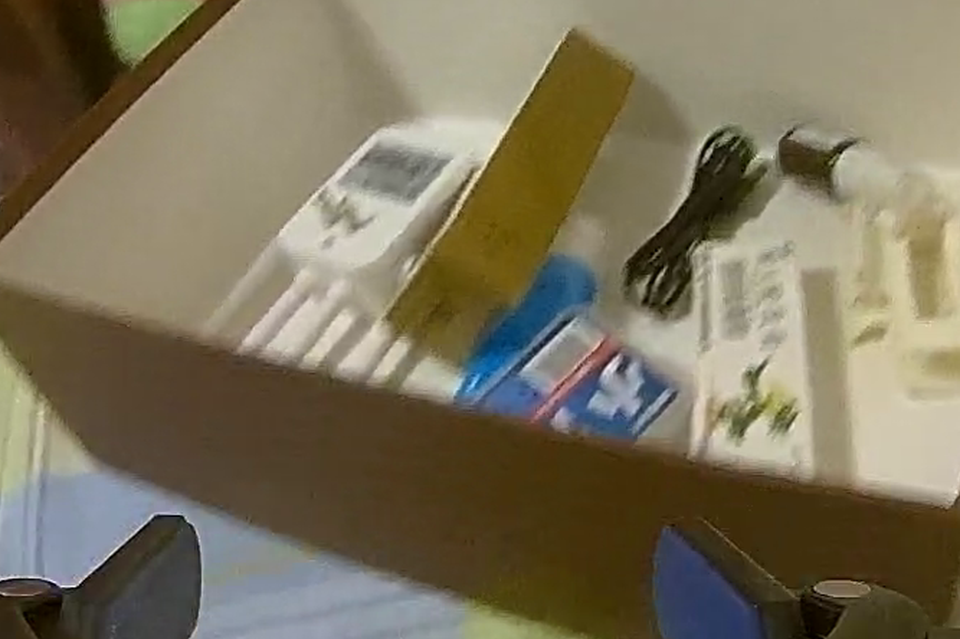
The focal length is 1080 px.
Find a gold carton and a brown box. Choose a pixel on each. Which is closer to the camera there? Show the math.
Gold carton: at (515, 186), depth: about 39.5 cm
Brown box: at (432, 464), depth: about 27.4 cm
Comparison: 27.4 < 39.5
Answer: brown box
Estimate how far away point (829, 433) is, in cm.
34.5
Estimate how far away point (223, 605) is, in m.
0.373
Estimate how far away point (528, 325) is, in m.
0.396
